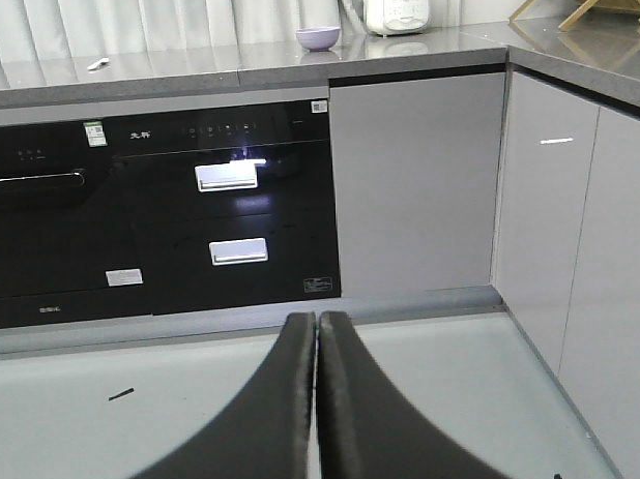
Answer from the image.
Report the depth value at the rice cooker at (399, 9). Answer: The camera is 1.638 m from the rice cooker at (399, 9).
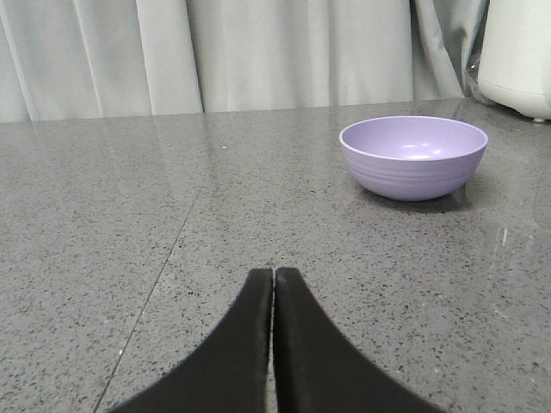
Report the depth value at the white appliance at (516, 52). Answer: The camera is 0.600 m from the white appliance at (516, 52).
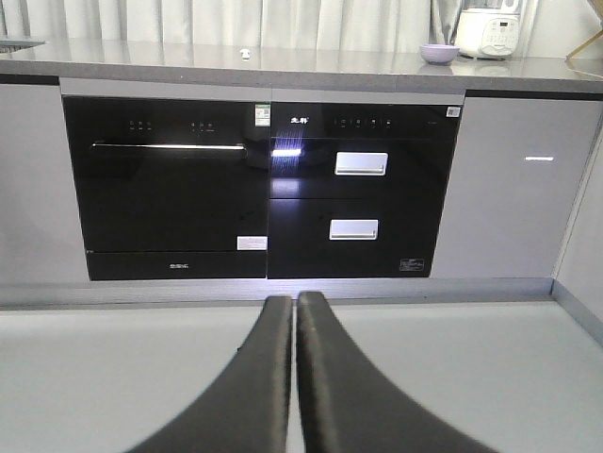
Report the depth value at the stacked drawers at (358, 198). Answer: The camera is 1.551 m from the stacked drawers at (358, 198).
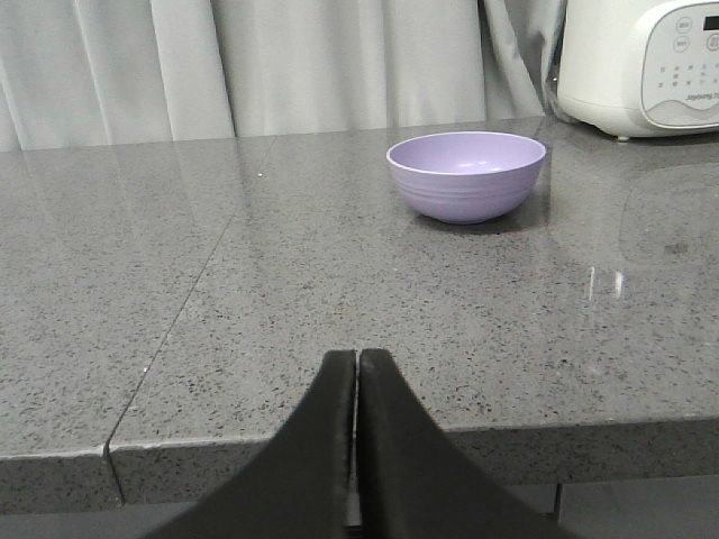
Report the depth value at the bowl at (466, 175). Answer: The camera is 0.431 m from the bowl at (466, 175).
